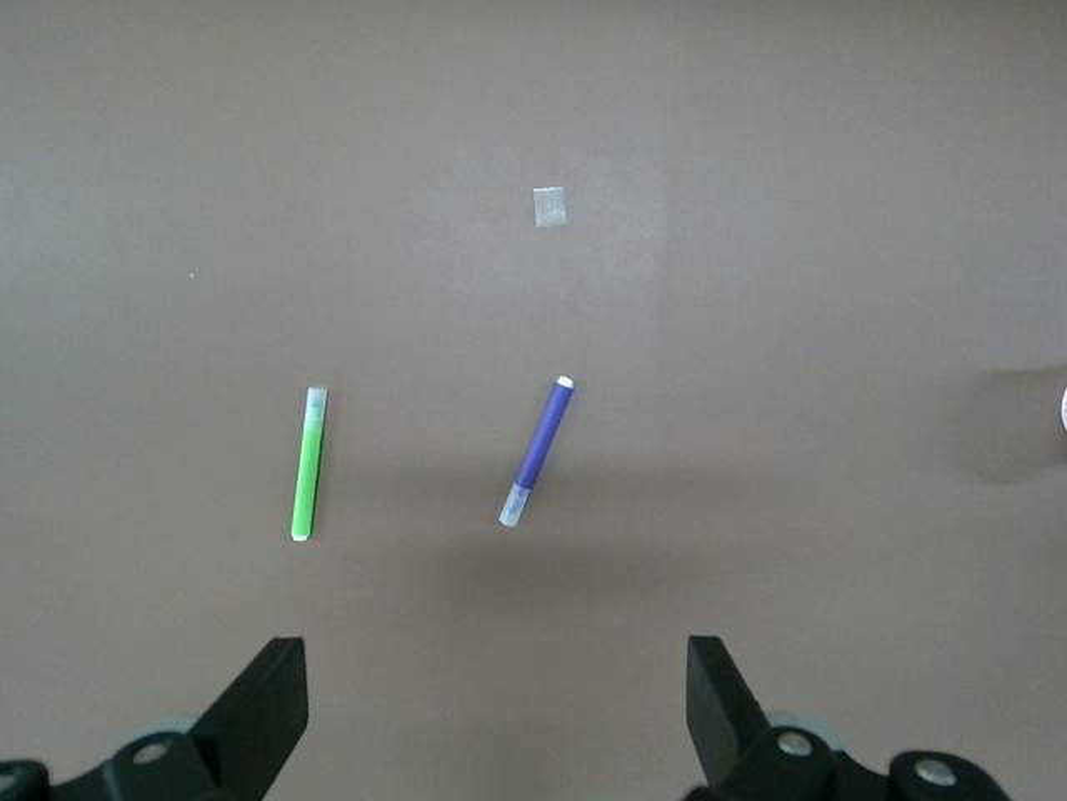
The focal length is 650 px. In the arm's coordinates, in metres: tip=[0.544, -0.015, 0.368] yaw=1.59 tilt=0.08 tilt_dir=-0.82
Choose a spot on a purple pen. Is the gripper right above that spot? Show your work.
Purple pen: pixel (539, 446)
Going straight down, the gripper lands at: (553, 420)
Error right in the image ≈ -0.011 m
Error up in the image ≈ -0.022 m
Image right, in the arm's axes = (cos(yaw), sin(yaw)) = (cos(1.59), sin(1.59)) = (-0.019, 1.000)
Image up, in the arm's axes = (-sin(yaw), cos(yaw)) = (-1.000, -0.019)
Move = error right × image right + error up × image up = -0.011 × (-0.019, 1.000) + (-0.022) × (-1.000, -0.019) = (0.022, -0.011) m
Target = tip + move = (0.544, -0.015) + (0.022, -0.011) = (0.566, -0.026) m
Distance to move = √(0.022² + (-0.011)²) = 0.025 m
Lined up (within 0.02 m)? 0.025 ≥ 0.02, so no
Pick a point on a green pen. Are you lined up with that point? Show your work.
Green pen: pixel (317, 396)
Going straight down, the gripper lands at: (553, 420)
Error right in the image ≈ -0.197 m
Error up in the image ≈ 0.021 m
Image right, in the arm's axes = (cos(yaw), sin(yaw)) = (cos(1.59), sin(1.59)) = (-0.019, 1.000)
Image up, in the arm's axes = (-sin(yaw), cos(yaw)) = (-1.000, -0.019)
Move = error right × image right + error up × image up = -0.197 × (-0.019, 1.000) + 0.021 × (-1.000, -0.019) = (-0.017, -0.197) m
Target = tip + move = (0.544, -0.015) + (-0.017, -0.197) = (0.527, -0.212) m
Distance to move = √((-0.017)² + (-0.197)²) = 0.198 m
Lined up (within 0.02 m)? 0.198 ≥ 0.02, so no
